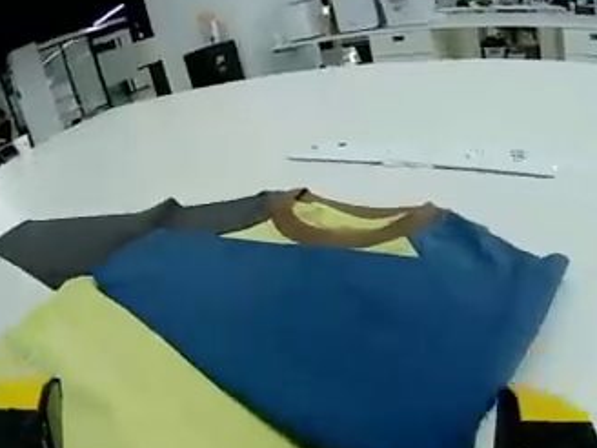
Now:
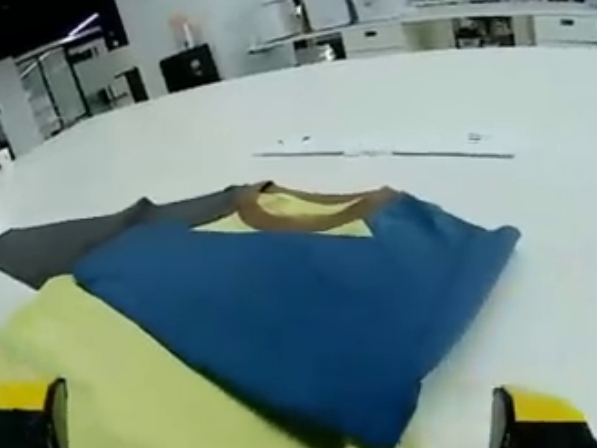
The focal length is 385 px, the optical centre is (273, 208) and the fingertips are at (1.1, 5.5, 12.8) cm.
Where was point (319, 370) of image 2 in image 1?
[363, 401]
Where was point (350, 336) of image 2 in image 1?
[396, 365]
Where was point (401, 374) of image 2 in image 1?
[452, 411]
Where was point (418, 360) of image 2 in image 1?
[469, 396]
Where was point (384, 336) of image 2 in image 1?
[433, 367]
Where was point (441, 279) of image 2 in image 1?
[491, 308]
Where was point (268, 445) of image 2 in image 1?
out of view
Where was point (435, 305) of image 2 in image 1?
[485, 335]
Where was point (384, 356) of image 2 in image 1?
[434, 389]
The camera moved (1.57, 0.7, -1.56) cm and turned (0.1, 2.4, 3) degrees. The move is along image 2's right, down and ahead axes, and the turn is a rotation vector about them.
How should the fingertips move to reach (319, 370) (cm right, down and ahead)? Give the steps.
Same point in image 1: (363, 401)
Lens distortion: too large to triangulate
Estimated depth: about 16.0 cm
Right of the camera: about 2.0 cm
Down from the camera: about 7.2 cm
Offset = (right, down, depth) - fingertips = (2.0, 7.2, 16.0) - (1.1, 5.5, 12.8) = (0.9, 1.7, 3.2) cm
Is that point where the fingertips would close? no
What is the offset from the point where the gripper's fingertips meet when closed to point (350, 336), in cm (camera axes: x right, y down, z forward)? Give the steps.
Same point in image 1: (396, 365)
Lens distortion: too large to triangulate
Estimated depth: about 17.3 cm
Right of the camera: about 3.6 cm
Down from the camera: about 6.1 cm
Offset = (right, down, depth) - fingertips = (3.6, 6.1, 17.3) - (1.1, 5.5, 12.8) = (2.5, 0.6, 4.5) cm
Is that point where the fingertips would close? no
